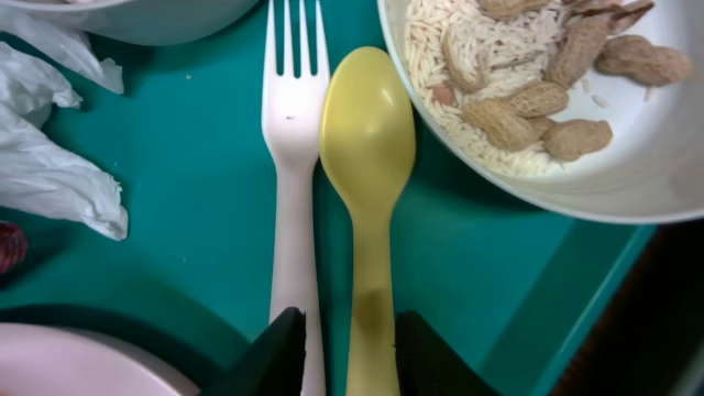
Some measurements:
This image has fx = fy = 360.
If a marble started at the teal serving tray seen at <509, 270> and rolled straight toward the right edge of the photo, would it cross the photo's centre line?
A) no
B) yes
A)
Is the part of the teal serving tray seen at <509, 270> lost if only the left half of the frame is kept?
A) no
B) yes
B)
